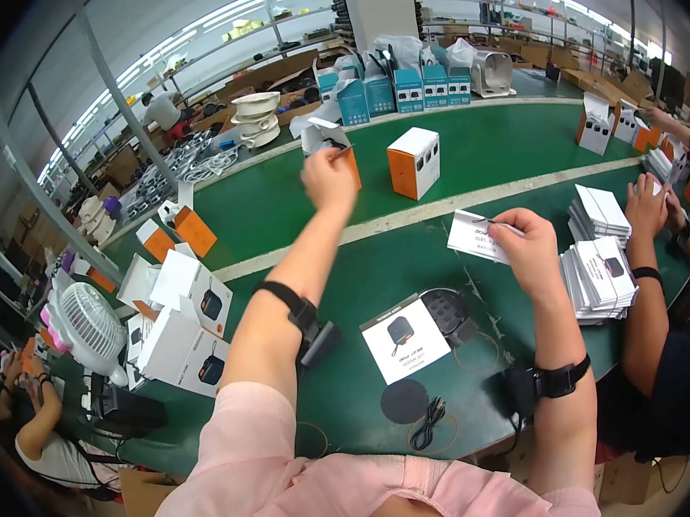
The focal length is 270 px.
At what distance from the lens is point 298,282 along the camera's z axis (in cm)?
30.3

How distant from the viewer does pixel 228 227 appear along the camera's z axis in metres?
0.798

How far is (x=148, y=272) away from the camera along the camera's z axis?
0.379m

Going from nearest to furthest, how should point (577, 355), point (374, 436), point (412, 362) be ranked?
point (577, 355) < point (374, 436) < point (412, 362)

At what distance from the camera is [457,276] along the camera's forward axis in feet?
1.303

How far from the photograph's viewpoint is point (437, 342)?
34.3cm

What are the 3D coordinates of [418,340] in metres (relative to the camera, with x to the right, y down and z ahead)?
(0.103, 0.117, 0.352)

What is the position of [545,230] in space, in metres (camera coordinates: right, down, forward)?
(0.218, -0.031, 0.228)

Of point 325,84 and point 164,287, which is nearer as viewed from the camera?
point 164,287

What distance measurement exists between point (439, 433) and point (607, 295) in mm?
298

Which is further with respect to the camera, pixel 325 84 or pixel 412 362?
pixel 325 84

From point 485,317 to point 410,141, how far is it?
339mm

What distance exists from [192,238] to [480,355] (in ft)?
2.019

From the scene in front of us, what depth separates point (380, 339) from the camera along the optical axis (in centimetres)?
36.9

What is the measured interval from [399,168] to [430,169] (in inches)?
2.81

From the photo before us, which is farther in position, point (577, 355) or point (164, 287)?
point (164, 287)

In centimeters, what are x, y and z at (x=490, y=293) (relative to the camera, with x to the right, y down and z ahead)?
(22.5, 5.5, 36.5)

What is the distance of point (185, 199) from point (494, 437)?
0.732 metres

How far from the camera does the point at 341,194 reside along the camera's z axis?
1.170 feet

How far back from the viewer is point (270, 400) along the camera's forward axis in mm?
202

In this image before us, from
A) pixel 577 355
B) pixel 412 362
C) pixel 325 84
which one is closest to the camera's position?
pixel 577 355

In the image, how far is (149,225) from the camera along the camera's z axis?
0.553 metres

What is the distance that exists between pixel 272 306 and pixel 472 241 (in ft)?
0.793
